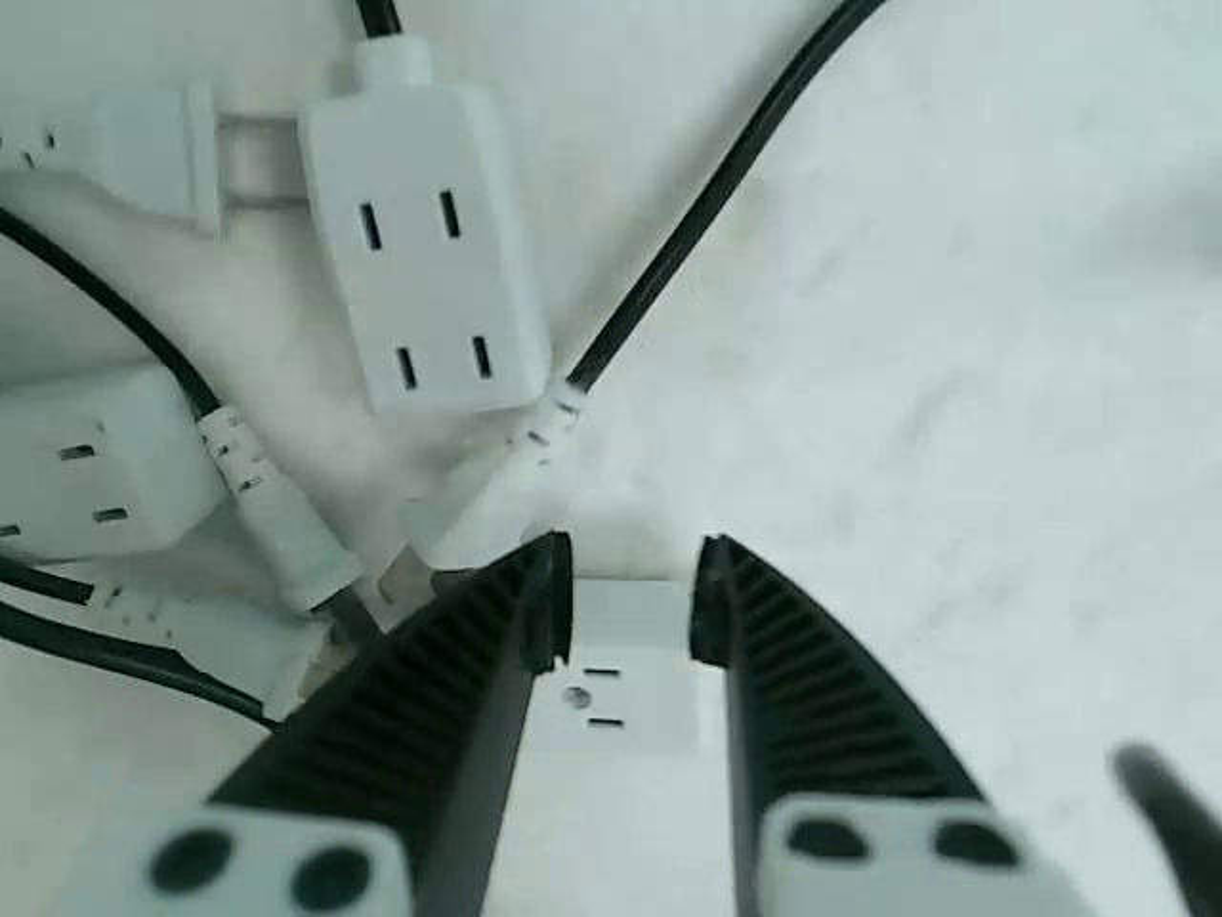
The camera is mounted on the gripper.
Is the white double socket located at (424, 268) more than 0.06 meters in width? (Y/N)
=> N
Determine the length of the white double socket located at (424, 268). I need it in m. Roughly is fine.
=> 0.05 meters
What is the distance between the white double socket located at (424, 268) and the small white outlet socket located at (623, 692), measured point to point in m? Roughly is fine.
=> 0.08 meters
